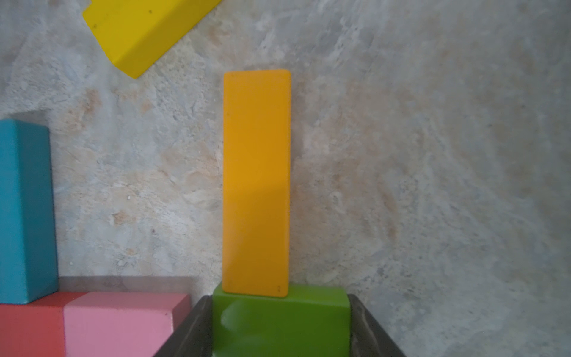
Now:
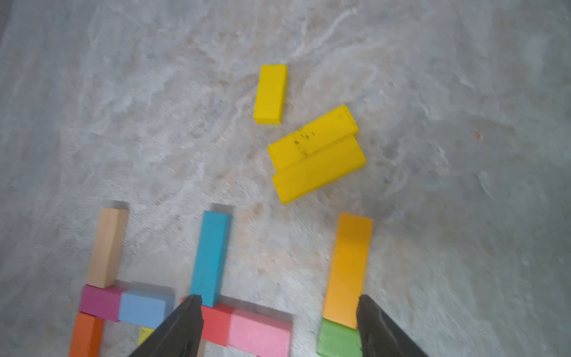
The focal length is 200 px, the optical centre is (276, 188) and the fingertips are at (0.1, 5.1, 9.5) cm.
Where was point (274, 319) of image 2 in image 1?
[155, 294]
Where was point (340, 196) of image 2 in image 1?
[235, 33]
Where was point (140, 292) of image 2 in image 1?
out of view
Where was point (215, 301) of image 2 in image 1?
[41, 290]
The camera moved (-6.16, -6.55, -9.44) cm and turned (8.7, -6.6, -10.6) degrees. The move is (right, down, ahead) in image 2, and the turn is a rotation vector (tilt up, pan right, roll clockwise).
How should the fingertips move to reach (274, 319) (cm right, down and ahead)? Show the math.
In image 1: (155, 294)
Lens distortion: small
Corrected for the turn = (155, 294) rotated by (-8.7, 6.6, 10.6) degrees = (156, 304)
Shift in x = 156 − 274 = -118 px
Pixels from centre = 156 − 276 = -120 px
Depth = (focal length × move right − pixels from centre × move ahead) / shift = (200 × (-6.16) − (-120) × (-9.44)) / (-118) = (-1232 − 1132.8) / (-118) = -2364.8 / (-118) = 20.0 cm
Right of the camera ≈ -0.3 cm
Down from the camera ≈ 12.1 cm
Offset = (right, down, depth) − fingertips = (-0.3, 12.1, 20.0) − (0.1, 5.1, 9.5) = (-0.4, 7.0, 10.5) cm
Is that point where the fingertips would close? no
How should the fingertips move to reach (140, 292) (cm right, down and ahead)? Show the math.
In image 1: out of view, so can't triangulate
Depth by eye ≈ 23.6 cm
Right of the camera ≈ -16.0 cm
Down from the camera ≈ 11.4 cm
Offset = (right, down, depth) − fingertips = (-16.0, 11.4, 23.6) − (0.1, 5.1, 9.5) = (-16.1, 6.3, 14.1) cm
Is that point where the fingertips would close? no
